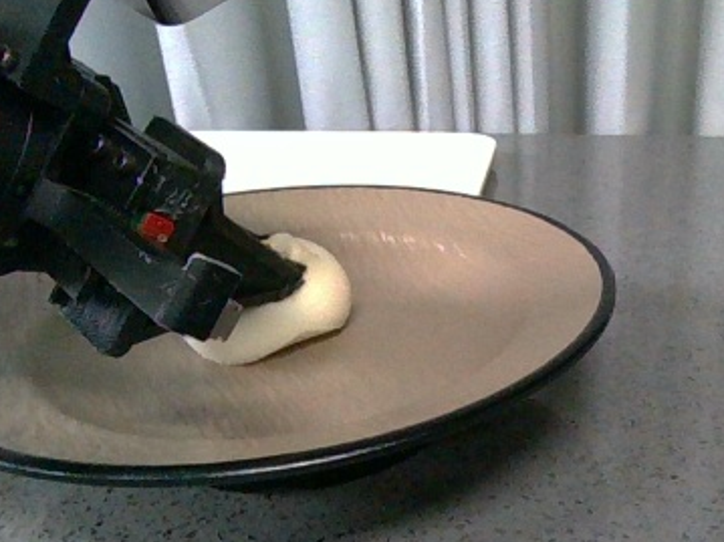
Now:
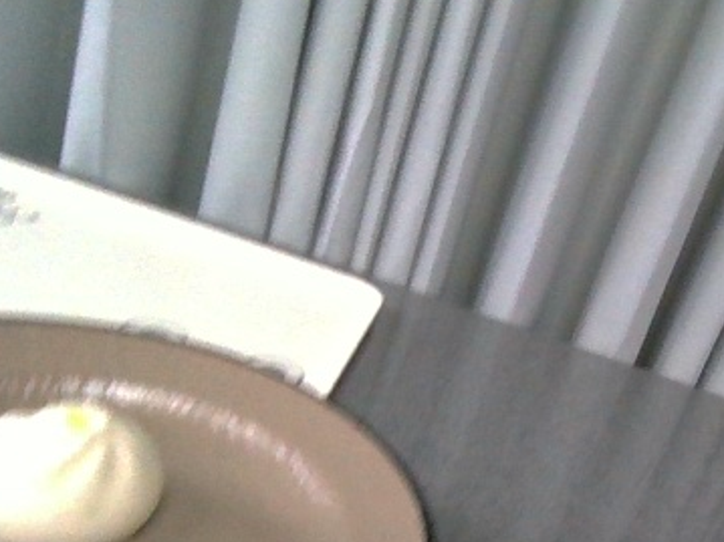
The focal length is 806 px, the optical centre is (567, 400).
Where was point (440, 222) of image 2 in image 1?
[527, 55]
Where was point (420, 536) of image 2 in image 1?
[594, 259]
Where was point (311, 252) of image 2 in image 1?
[417, 127]
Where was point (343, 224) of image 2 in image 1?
[437, 93]
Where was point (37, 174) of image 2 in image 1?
hidden
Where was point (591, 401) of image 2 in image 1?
out of view
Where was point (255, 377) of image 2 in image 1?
[398, 191]
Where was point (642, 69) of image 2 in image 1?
out of view
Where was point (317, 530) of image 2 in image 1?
[497, 291]
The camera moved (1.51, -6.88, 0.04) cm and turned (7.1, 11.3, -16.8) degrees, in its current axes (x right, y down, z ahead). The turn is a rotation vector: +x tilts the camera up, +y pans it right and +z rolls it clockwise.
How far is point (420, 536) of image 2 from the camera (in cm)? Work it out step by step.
Match in image 1: (594, 259)
Lens distortion: small
Corrected for the turn = (594, 259) rotated by (-7.1, -11.3, 16.8) degrees = (462, 349)
Disparity in y = 349 - 536 = -187 px
Pixels from centre = 349 - 400 = -51 px
Depth = (focal length * move down - pixels from centre * move ahead) / disparity = (806 * (-6.88) - (-51) * 0.04) / (-187) = (-5545.28 - (-2.04)) / (-187) = -5543.24 / (-187) = 29.6 cm
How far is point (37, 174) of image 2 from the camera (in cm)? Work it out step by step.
Match in image 1: hidden, so can't triangulate
Estimated depth ~ 60.3 cm
